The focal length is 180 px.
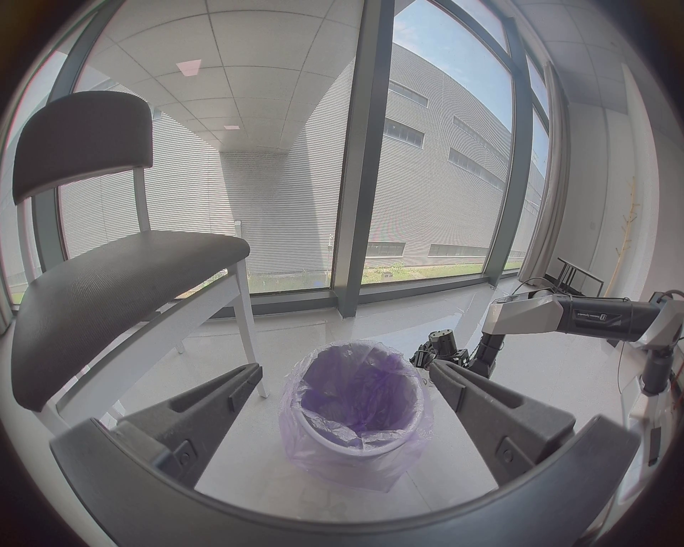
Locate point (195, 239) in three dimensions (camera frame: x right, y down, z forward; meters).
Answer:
(-0.228, -0.054, 0.238)

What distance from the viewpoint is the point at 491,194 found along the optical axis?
1.11 m

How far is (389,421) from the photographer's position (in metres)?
0.33

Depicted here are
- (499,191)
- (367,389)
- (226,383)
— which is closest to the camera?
(226,383)

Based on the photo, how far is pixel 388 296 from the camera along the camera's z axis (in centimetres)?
97.9

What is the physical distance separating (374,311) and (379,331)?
14.4 centimetres

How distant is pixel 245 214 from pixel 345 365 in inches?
24.67

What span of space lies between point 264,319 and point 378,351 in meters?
0.55

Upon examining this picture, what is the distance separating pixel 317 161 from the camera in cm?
65.7

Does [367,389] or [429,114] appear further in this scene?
[429,114]

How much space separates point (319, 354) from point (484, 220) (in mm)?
1536

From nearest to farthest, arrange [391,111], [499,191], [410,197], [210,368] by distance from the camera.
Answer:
[210,368] → [391,111] → [410,197] → [499,191]

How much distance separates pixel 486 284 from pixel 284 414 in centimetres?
181.5

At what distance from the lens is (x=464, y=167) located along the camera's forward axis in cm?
91.3

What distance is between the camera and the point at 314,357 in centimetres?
32.7

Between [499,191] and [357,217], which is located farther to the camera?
[499,191]

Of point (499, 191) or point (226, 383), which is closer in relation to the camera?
point (226, 383)

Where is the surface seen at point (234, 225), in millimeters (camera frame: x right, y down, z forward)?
(-413, -188, 640)

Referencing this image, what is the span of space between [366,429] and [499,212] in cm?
179.9

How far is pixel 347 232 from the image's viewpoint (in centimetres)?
71.4

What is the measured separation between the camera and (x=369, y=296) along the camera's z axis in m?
0.93

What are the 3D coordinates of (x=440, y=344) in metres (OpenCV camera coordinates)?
(0.229, 0.163, 0.383)

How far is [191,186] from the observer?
1.689 ft
